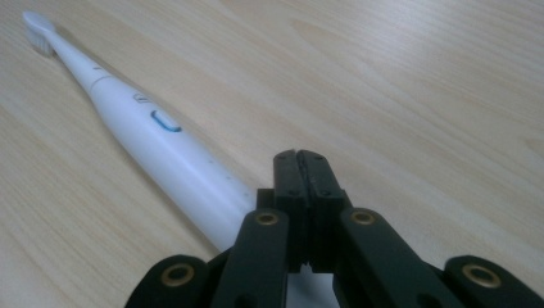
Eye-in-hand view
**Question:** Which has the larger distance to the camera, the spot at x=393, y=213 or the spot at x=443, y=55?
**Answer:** the spot at x=443, y=55

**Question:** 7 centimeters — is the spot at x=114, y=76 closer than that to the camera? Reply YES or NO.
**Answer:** NO

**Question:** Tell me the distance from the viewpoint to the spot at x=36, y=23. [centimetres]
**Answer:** 16.2 centimeters

